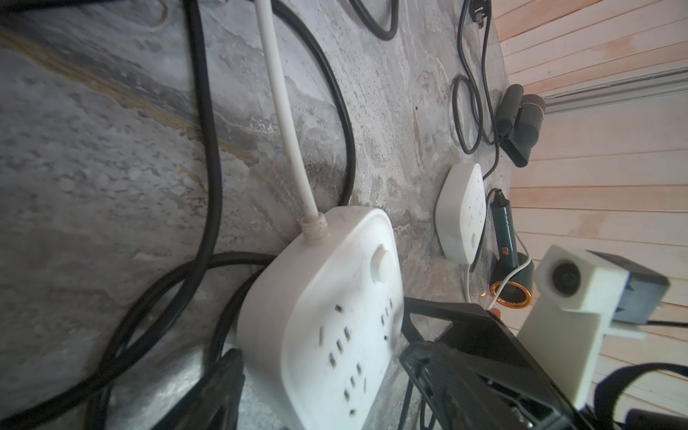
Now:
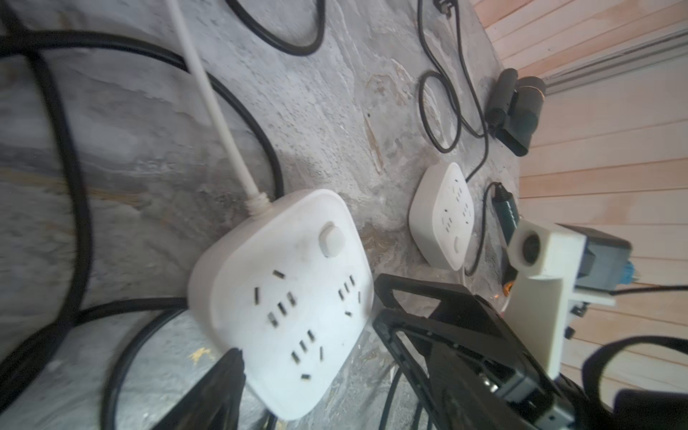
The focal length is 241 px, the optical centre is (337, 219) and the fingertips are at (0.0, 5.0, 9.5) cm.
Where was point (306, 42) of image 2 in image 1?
[385, 27]
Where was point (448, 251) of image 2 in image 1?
[467, 246]
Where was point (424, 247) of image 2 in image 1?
[444, 240]
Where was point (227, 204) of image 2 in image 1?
[312, 173]
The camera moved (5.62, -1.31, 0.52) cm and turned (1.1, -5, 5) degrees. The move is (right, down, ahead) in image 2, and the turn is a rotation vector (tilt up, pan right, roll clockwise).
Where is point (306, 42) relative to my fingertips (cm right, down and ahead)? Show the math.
Match in image 1: (385, 27)
Lens distortion: small
Corrected for the turn = (385, 27) rotated by (-1.1, 5, -5) degrees = (389, 27)
Disparity in x = 389 - 306 = 83 px
Pixels from centre = 389 - 337 = 52 px
Depth = (focal length · move right - pixels from centre · move ahead) / disparity = (241 · 5.62 - 52 · 0.52) / 83 = (1354.42 - 27.04) / 83 = 1327.38 / 83 = 16.0 cm
Right of the camera ≈ -2.1 cm
Down from the camera ≈ -11.1 cm
Offset = (right, down, depth) - fingertips = (-2.1, -11.1, 16.0) - (0.0, 5.0, 9.5) = (-2.1, -16.1, 6.5) cm
Between the fingers? no
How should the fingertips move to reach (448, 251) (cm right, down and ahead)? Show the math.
Match in image 1: (467, 246)
Lens distortion: small
Corrected for the turn = (467, 246) rotated by (-1.1, 5, -5) degrees = (498, 239)
Disparity in x = 498 - 448 = 50 px
Pixels from centre = 498 - 337 = 161 px
Depth = (focal length · move right - pixels from centre · move ahead) / disparity = (241 · 5.62 - 161 · 0.52) / 50 = (1354.42 - 83.72) / 50 = 1270.7 / 50 = 25.4 cm
Right of the camera ≈ 11.6 cm
Down from the camera ≈ 3.1 cm
Offset = (right, down, depth) - fingertips = (11.6, 3.1, 25.4) - (0.0, 5.0, 9.5) = (11.6, -1.9, 15.9) cm
Between the fingers? no
